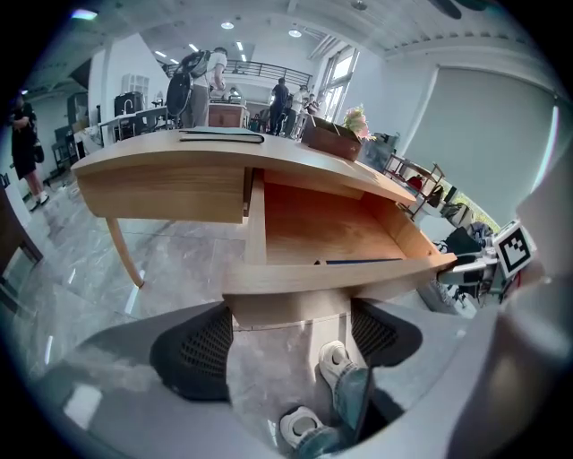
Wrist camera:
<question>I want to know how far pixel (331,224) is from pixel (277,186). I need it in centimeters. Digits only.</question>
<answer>15.4</answer>
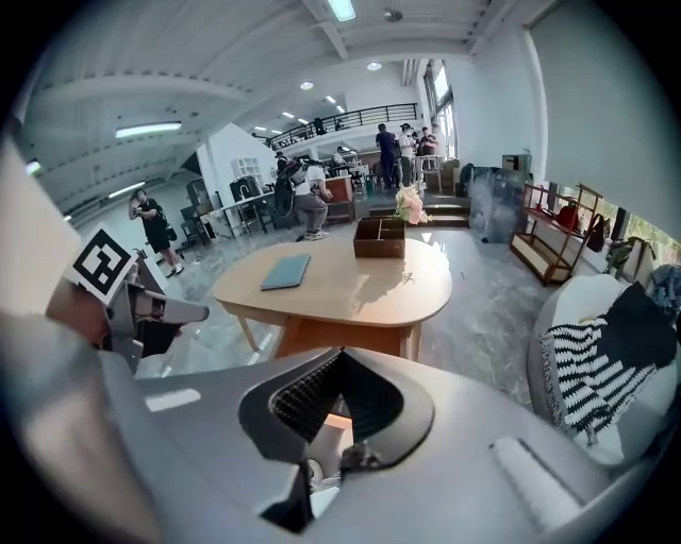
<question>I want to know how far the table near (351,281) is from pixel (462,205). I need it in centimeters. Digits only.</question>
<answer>243.3</answer>
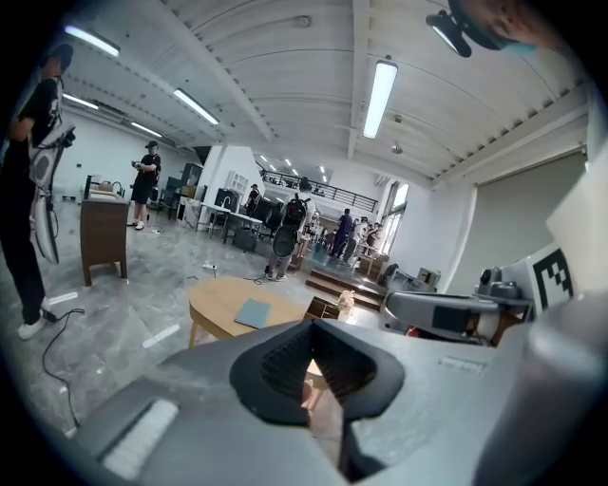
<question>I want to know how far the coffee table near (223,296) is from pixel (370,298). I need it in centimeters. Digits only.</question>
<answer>243.0</answer>
